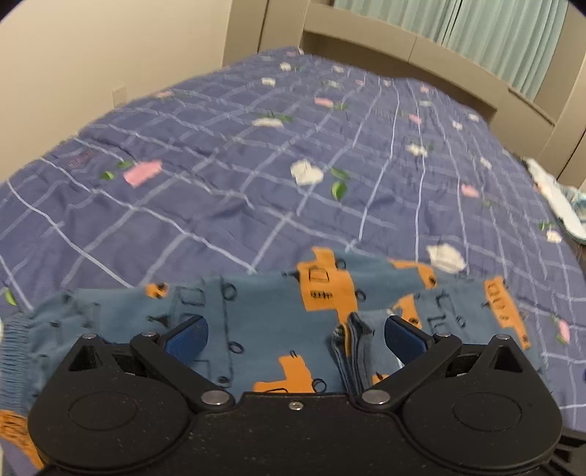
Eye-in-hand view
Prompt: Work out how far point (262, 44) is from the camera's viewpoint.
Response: Roughly 144.5 cm

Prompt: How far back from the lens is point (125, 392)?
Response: Roughly 5.3 cm

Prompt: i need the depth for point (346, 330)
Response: Roughly 17.5 cm

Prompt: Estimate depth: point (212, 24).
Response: Roughly 125.3 cm

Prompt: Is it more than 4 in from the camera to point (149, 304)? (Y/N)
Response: Y

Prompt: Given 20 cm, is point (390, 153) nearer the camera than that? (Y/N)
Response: N

